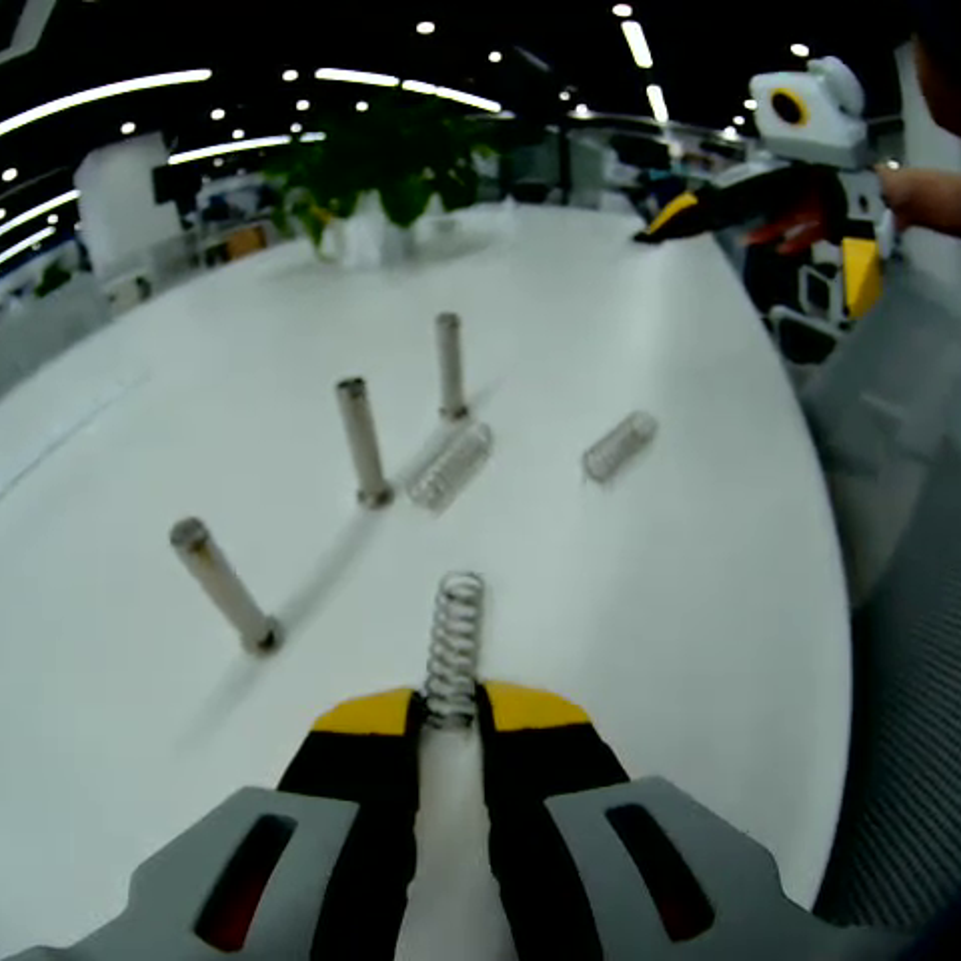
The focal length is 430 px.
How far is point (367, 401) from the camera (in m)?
0.156
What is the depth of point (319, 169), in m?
0.470
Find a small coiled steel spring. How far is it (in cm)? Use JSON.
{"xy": [455, 631], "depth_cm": 13.2}
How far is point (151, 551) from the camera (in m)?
0.175
